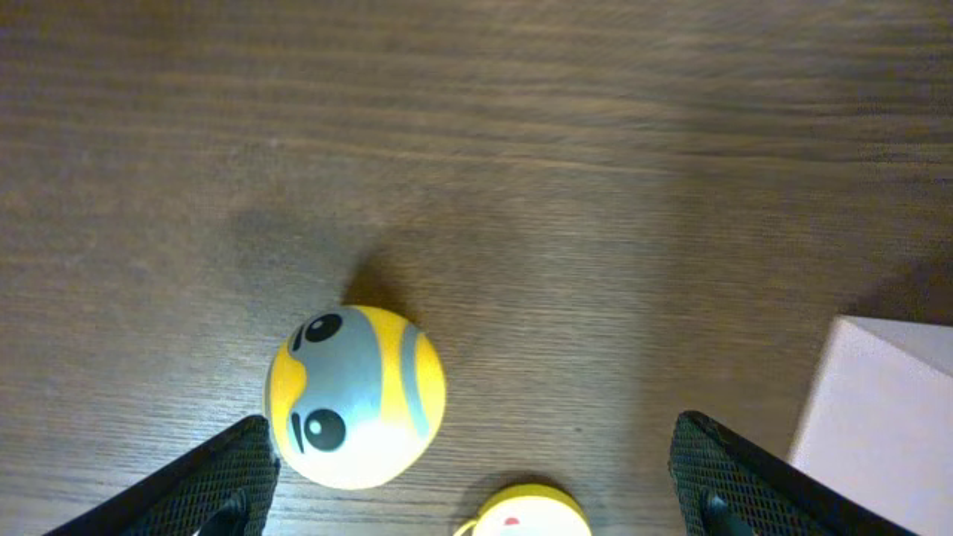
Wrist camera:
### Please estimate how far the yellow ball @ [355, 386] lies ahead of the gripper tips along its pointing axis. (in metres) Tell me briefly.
The approach depth from the fingertips to the yellow ball @ [355, 386] is about 0.039 m.

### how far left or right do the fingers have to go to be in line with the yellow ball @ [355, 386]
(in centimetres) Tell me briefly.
The off-center distance of the yellow ball @ [355, 386] from the gripper centerline is 3.4 cm left.

